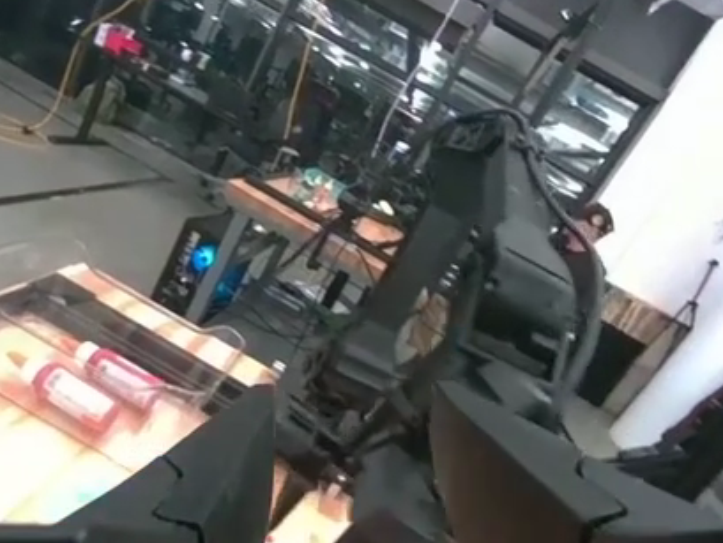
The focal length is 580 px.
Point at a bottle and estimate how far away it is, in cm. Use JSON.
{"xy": [62, 390], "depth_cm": 52.7}
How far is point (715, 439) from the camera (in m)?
0.566
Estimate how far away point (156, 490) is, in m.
0.064
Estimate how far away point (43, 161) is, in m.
3.866
